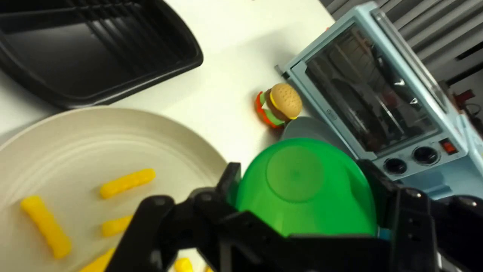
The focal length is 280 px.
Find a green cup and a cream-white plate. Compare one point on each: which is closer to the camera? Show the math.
Green cup: pixel (304, 189), depth ≈ 14.1 cm
Cream-white plate: pixel (91, 144), depth ≈ 25.4 cm
Compare the depths: 14.1 < 25.4
Closer to the camera: green cup
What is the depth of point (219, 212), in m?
0.106
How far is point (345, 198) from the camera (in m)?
0.136
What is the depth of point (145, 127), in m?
0.287
